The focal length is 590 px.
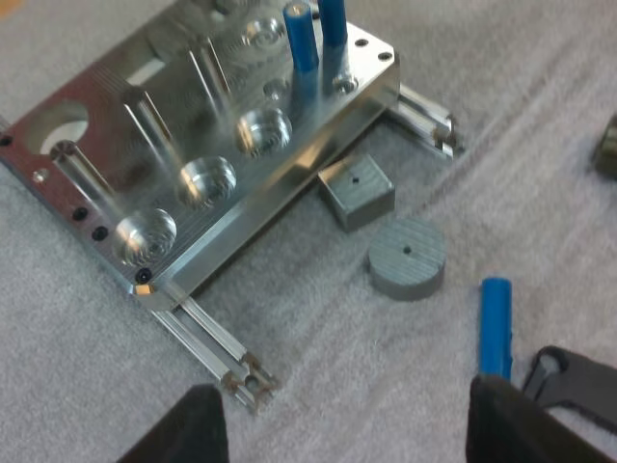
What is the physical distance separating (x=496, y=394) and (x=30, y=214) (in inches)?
17.52

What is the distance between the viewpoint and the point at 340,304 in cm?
39.0

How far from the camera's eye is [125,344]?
1.299ft

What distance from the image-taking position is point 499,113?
1.466ft

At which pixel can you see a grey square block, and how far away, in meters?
[356, 191], 0.397 meters

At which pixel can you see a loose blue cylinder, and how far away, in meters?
(496,327), 0.355 meters

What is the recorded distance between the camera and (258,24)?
444 millimetres

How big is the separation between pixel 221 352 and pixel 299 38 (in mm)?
210

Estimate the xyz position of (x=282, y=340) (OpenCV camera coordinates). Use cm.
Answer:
(-2.5, 6.4, 38.4)

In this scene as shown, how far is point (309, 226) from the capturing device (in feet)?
1.382

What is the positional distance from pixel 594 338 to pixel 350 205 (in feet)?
0.561

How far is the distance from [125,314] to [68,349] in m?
0.043

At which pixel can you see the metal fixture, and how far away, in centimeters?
(223, 126), 40.1 centimeters

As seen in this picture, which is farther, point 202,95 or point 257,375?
point 202,95

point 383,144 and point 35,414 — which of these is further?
point 383,144

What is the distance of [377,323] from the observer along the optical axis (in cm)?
38.0

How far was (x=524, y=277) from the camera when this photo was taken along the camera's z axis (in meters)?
0.383

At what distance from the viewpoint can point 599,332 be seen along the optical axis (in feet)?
1.184

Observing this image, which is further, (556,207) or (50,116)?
(50,116)

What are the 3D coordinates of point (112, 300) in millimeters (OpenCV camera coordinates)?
(-146, 41, 413)
